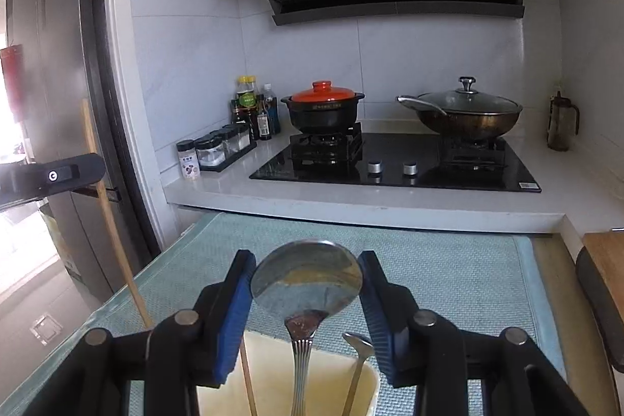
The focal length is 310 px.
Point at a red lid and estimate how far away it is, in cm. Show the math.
Position in the image: (322, 92)
Opposite edges: (302, 91), (353, 91)
Apparent span = 353 - 302 = 51 px
Physical span: about 15.3 cm
Depth = focal length * physical span / apparent span = 310 * 15.3 / 51 = 93.0 cm
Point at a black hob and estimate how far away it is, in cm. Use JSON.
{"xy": [353, 156], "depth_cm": 89.5}
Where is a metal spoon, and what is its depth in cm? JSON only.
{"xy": [302, 283], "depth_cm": 10.5}
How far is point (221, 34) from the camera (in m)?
1.064
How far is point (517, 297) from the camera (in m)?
0.397
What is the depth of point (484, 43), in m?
0.887
